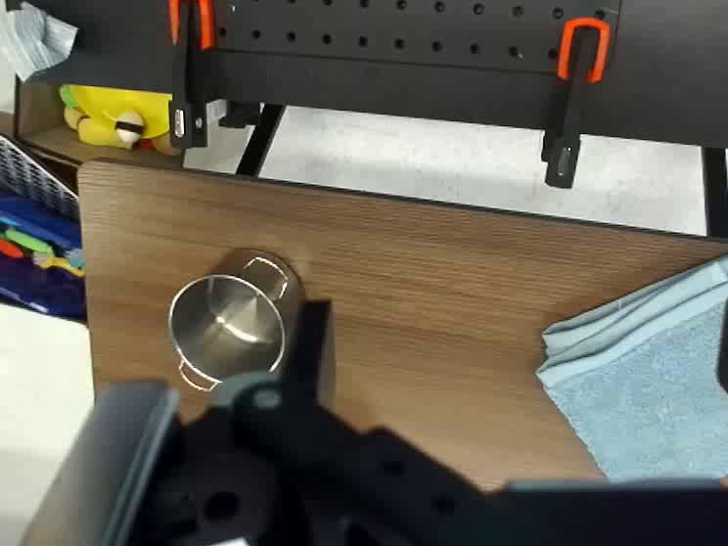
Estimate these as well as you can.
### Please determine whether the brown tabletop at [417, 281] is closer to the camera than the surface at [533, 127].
no

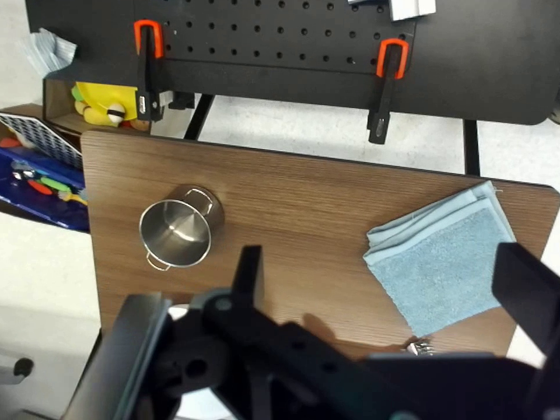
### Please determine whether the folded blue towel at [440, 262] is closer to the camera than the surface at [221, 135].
yes

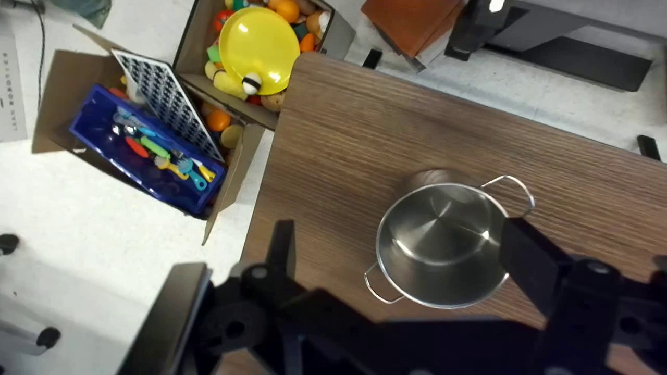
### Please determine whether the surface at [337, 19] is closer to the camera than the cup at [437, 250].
no

